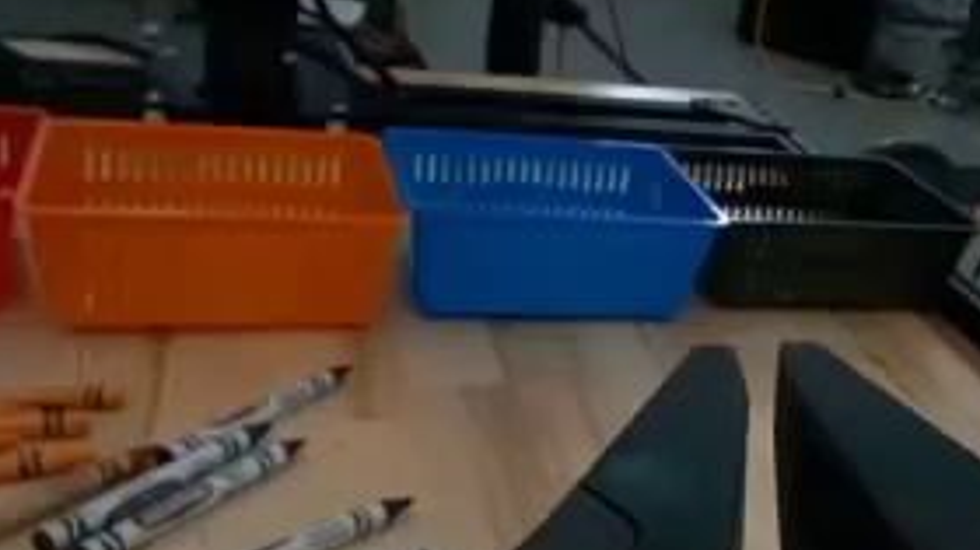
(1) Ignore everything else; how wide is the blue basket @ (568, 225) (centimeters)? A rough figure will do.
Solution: 14 centimeters.
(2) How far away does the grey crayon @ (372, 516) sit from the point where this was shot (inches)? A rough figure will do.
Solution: 15 inches.
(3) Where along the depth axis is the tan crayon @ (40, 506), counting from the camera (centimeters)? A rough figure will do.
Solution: 35 centimeters.
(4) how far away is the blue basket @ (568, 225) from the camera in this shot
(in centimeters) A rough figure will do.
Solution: 52 centimeters.
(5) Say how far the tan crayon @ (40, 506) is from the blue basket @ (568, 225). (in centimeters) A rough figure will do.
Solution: 24 centimeters.
